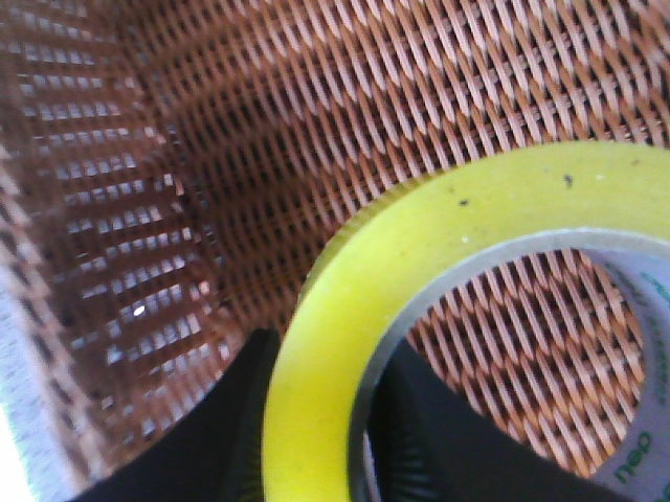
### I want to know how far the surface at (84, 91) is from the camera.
Somewhere near 20.1 centimeters.

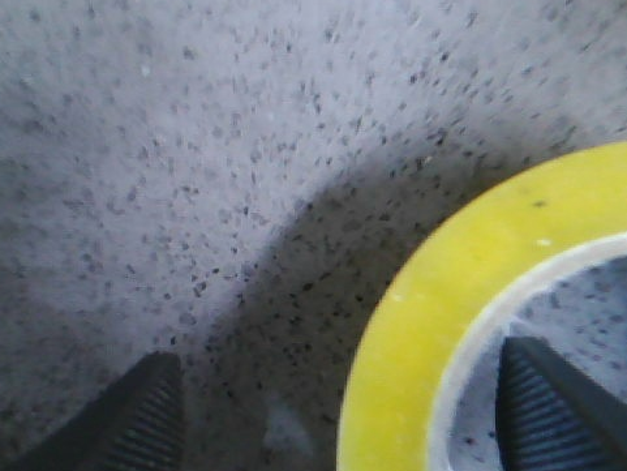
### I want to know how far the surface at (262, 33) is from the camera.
Somewhere near 16.8 centimeters.

